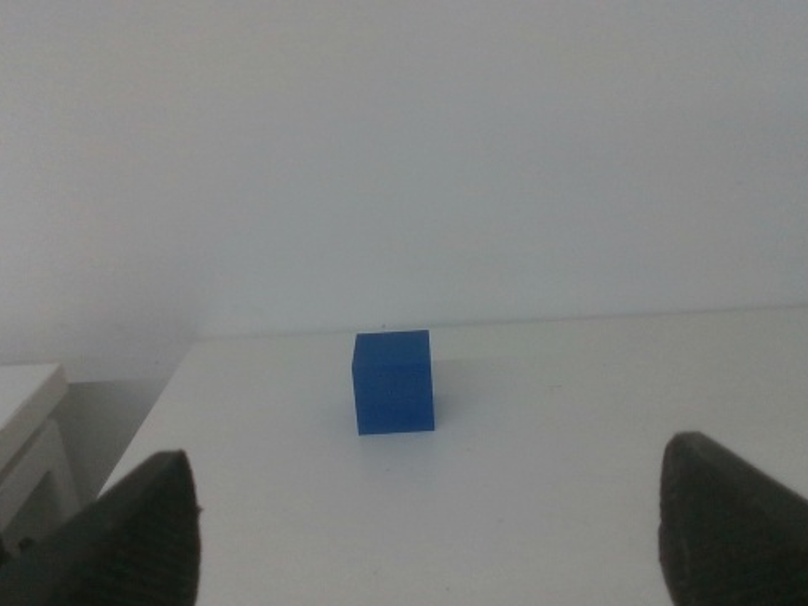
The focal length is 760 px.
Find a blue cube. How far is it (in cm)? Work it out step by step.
Location: (393, 379)
Opposite edges: (389, 331), (395, 431)
Size in the image = √((395 − 389)² + (431 − 331)²) = 100 px
Actual size ≈ 6.8 cm
Distance = focal length × actual size ÷ size in the image = 760 × 6.8 ÷ 100 = 51.7 cm
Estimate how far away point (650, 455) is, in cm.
46.4
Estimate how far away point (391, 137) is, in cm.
60.0
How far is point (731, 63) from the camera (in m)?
0.578
